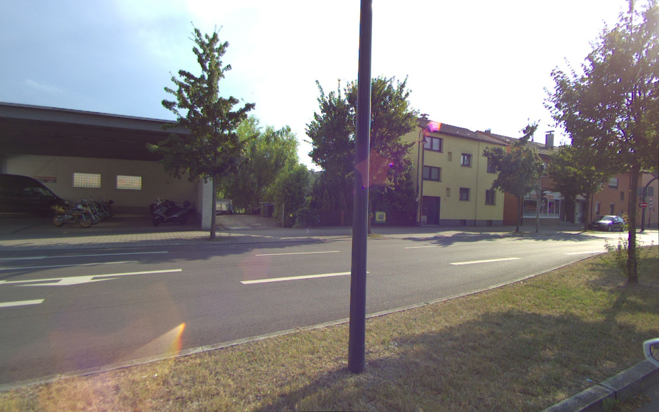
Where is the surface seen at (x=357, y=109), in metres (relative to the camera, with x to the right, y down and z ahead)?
(0.21, -0.77, 2.72)

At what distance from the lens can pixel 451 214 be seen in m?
27.6

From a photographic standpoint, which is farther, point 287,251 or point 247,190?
point 247,190

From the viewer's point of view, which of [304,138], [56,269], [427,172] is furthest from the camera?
[427,172]

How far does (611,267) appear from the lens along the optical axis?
26.6 feet

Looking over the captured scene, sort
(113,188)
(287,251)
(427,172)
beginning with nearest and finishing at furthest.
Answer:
(287,251) → (427,172) → (113,188)

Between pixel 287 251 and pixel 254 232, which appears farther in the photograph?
pixel 254 232

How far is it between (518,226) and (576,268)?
21433 millimetres

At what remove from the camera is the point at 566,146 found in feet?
24.9

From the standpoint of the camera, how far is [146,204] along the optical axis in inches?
1295

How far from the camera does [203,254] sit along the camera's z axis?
9680 millimetres

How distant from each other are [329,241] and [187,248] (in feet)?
17.8

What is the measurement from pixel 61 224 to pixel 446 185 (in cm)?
2509

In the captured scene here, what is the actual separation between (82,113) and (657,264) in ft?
69.2

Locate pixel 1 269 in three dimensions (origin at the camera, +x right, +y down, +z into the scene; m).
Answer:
(-7.03, 1.25, 7.19)

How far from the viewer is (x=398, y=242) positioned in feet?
46.2

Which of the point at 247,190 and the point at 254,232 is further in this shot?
the point at 247,190

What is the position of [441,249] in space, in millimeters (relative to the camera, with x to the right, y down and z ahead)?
(3977, 1423, 12326)

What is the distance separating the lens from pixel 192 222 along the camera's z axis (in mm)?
19542

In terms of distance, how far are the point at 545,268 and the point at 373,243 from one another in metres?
6.59

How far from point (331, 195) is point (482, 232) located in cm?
987

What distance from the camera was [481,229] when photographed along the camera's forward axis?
78.1 ft

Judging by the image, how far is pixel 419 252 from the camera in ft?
37.1
